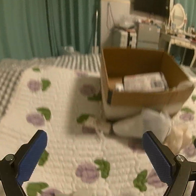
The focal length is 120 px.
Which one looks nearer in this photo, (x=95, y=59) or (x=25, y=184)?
(x=25, y=184)

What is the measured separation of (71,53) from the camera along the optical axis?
1486mm

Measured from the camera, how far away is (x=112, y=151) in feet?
0.799

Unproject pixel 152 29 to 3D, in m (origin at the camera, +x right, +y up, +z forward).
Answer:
(0.856, 1.058, 1.572)

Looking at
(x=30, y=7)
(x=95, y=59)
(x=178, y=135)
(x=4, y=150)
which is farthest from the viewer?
(x=30, y=7)

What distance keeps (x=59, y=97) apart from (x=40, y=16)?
5.672 ft

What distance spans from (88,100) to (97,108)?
0.036 metres

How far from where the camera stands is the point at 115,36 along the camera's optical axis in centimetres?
177.9

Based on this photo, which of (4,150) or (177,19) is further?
(177,19)

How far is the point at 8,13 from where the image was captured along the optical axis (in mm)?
698

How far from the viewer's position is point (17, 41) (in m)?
0.958

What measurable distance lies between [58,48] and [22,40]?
1.044 m

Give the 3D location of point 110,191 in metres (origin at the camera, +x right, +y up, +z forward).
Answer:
(0.025, -0.173, 0.181)

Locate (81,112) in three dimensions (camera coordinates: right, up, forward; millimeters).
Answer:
(-41, -39, 315)

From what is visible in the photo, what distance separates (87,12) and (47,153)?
2.176 metres

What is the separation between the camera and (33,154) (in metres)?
0.079

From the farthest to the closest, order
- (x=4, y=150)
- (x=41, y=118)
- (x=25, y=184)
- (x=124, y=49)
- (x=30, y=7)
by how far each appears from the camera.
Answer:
(x=30, y=7) → (x=124, y=49) → (x=41, y=118) → (x=4, y=150) → (x=25, y=184)

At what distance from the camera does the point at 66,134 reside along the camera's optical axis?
0.268m

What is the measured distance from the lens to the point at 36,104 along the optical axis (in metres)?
0.299

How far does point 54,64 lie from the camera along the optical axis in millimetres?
439

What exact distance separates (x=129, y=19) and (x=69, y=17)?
3.264ft

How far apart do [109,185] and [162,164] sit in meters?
0.169

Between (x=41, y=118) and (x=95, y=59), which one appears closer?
(x=41, y=118)
